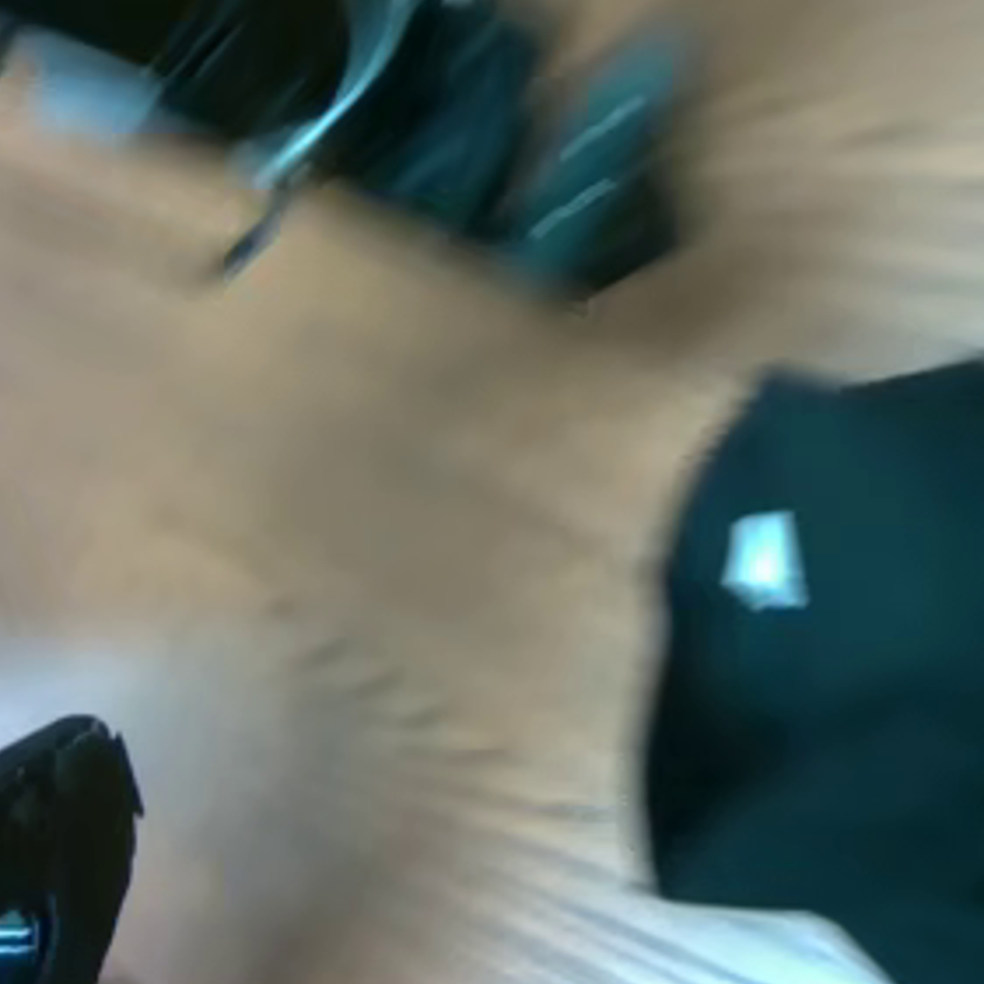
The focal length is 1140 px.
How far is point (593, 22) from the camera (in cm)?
50.4
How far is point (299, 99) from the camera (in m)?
0.257
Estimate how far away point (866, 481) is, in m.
0.406
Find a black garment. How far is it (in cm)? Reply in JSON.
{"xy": [940, 719], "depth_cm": 37.3}
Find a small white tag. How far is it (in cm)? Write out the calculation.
Position in the image: (761, 579)
Edges: (765, 513), (765, 607)
Apparent size = 607 - 513 = 94 px
True size ~ 3.4 cm
Depth = focal length * true size / apparent size = 1140 * 3.4 / 94 = 41.2 cm
